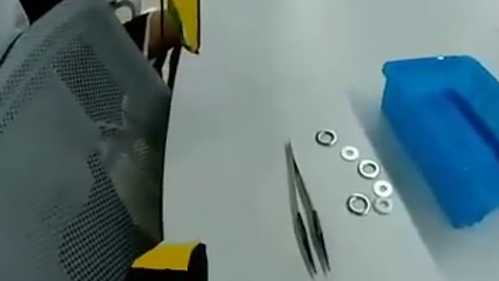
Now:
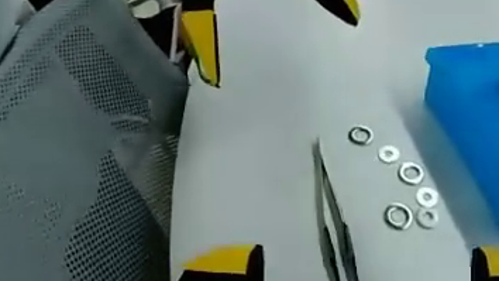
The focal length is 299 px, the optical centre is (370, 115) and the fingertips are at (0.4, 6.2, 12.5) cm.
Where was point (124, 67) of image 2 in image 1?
[113, 72]
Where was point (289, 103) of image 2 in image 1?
[262, 108]
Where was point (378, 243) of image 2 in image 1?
[342, 227]
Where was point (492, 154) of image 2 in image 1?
[437, 152]
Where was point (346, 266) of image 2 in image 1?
[316, 245]
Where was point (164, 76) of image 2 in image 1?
[148, 82]
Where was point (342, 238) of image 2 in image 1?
[312, 223]
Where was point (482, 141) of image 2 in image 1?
[429, 141]
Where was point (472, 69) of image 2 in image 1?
[424, 80]
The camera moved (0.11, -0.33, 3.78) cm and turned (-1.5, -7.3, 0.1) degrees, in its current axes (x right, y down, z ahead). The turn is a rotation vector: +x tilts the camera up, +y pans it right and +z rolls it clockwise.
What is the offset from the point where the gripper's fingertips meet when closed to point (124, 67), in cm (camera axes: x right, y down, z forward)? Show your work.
Match in image 1: (113, 72)
Lens distortion: too large to triangulate
Depth ≈ 20.2 cm
Right of the camera ≈ -22.5 cm
Down from the camera ≈ -4.4 cm
From the fingertips = (right, down, depth) − fingertips = (-22.5, -4.4, 20.2) − (0.4, 6.2, 12.5) = (-22.9, -10.6, 7.7) cm
Between the fingers? no
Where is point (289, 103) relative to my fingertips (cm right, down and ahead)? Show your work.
Match in image 1: (262, 108)
Lens distortion: too large to triangulate
Depth ≈ 25.9 cm
Right of the camera ≈ -7.2 cm
Down from the camera ≈ -1.0 cm
From the fingertips = (right, down, depth) − fingertips = (-7.2, -1.0, 25.9) − (0.4, 6.2, 12.5) = (-7.6, -7.2, 13.4) cm
Between the fingers? no
